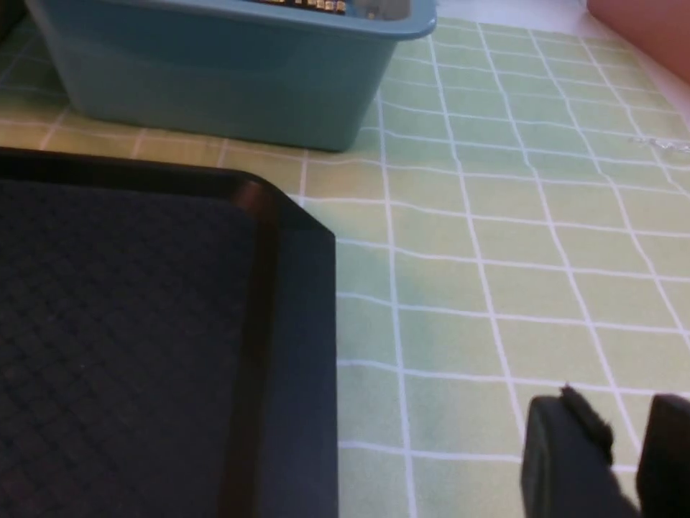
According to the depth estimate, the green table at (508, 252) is 32.5 centimeters from the camera.
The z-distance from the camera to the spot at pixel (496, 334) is 28.1 centimeters.
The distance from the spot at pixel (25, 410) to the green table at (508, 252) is 22.2 centimeters.
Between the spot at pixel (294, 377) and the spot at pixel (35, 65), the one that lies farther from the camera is the spot at pixel (35, 65).
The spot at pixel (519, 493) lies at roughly 22.5 centimeters from the camera.
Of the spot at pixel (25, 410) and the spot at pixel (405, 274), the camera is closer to the spot at pixel (25, 410).
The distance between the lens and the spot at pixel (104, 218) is 31.0 centimeters.
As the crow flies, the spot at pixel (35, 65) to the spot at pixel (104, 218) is 16.8 centimeters.
